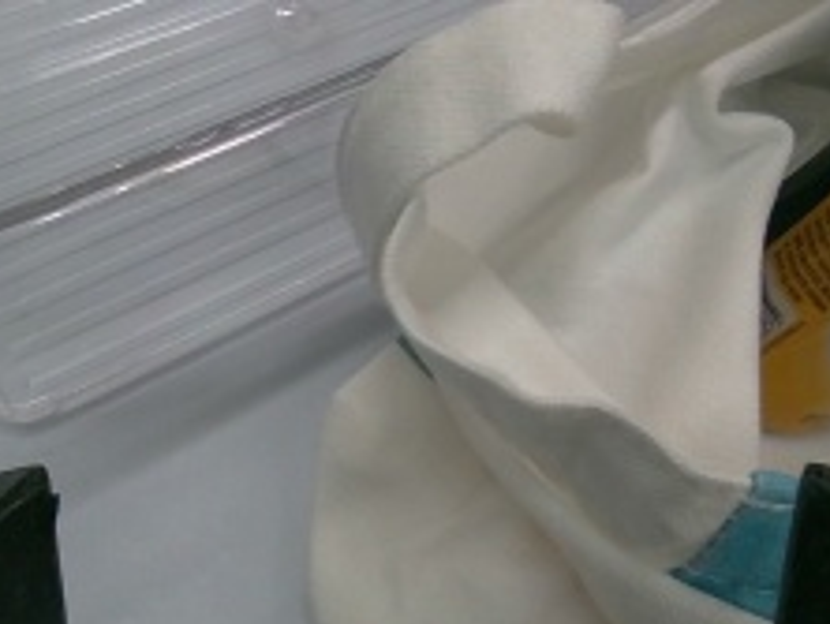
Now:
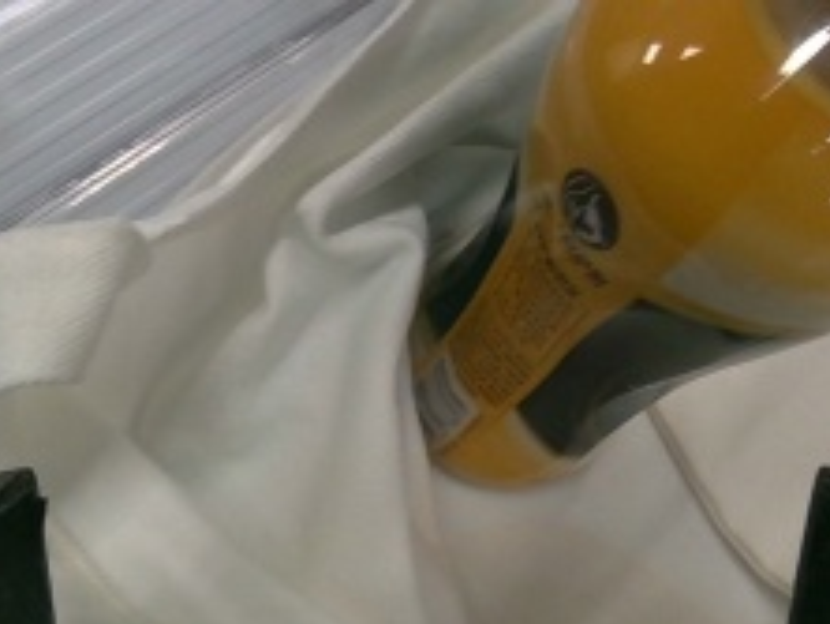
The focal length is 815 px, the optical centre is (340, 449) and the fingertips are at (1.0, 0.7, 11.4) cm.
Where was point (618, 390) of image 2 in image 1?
out of view
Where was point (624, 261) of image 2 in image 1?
out of view
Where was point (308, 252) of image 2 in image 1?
[688, 127]
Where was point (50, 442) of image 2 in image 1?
[431, 259]
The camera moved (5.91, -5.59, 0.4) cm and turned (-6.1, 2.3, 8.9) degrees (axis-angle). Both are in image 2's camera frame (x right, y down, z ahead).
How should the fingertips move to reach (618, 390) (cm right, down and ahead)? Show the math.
Same point in image 1: out of view, so can't triangulate
Depth ≈ 14.8 cm
Right of the camera = (x - centre x) · depth / focal length = (618 - 340) · 14.8 / 815 = 5.0 cm
Down from the camera = (y - centre y) · depth / focal length = (390 - 449) · 14.8 / 815 = -1.1 cm
From the fingertips = (right, down, depth) - fingertips = (5.0, -1.1, 14.8) - (1.0, 0.7, 11.4) = (4.0, -1.8, 3.4) cm
Between the fingers? no
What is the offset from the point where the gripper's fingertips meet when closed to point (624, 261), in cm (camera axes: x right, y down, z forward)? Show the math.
Same point in image 1: out of view, so can't triangulate
Depth ≈ 11.0 cm
Right of the camera = (x - centre x) · depth / focal length = (624 - 340) · 11.0 / 815 = 3.8 cm
Down from the camera = (y - centre y) · depth / focal length = (261 - 449) · 11.0 / 815 = -2.5 cm
From the fingertips = (right, down, depth) - fingertips = (3.8, -2.5, 11.0) - (1.0, 0.7, 11.4) = (2.8, -3.2, -0.4) cm
Between the fingers? no
